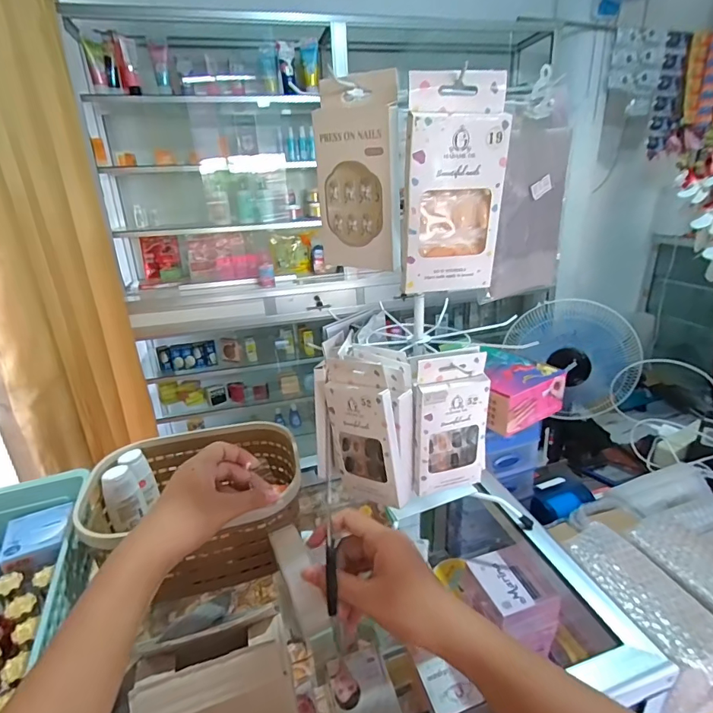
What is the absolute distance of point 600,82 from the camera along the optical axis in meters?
2.021

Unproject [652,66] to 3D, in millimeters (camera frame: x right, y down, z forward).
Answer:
(1336, -1309, 2006)

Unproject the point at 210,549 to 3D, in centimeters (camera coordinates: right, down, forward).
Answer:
(-13.7, 18.3, 41.9)

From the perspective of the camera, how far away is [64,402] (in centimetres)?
103.8

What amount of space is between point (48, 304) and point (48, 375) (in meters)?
0.159

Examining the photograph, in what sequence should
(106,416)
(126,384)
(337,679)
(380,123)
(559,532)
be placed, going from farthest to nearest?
(126,384), (106,416), (559,532), (337,679), (380,123)

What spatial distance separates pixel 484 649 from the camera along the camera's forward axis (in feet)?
1.058

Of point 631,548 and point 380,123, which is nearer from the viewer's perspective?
point 380,123

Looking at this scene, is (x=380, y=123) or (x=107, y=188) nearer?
(x=380, y=123)

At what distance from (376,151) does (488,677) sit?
387 mm

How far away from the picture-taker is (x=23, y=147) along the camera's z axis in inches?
38.91

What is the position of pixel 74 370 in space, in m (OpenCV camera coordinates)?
(-0.703, 0.035, 1.111)

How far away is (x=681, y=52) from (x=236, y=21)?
195.5 centimetres

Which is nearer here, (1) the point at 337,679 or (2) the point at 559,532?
(1) the point at 337,679

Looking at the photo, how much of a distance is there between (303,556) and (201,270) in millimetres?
1846

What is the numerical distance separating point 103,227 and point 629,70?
2294mm

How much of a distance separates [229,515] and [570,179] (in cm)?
259.1

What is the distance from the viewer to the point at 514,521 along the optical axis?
0.517 metres

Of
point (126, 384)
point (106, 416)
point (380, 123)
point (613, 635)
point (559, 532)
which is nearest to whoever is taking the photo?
point (380, 123)

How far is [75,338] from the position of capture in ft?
3.747

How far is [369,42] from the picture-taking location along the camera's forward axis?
203.5cm

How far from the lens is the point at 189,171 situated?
174.7 centimetres

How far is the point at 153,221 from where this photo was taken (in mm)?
1839
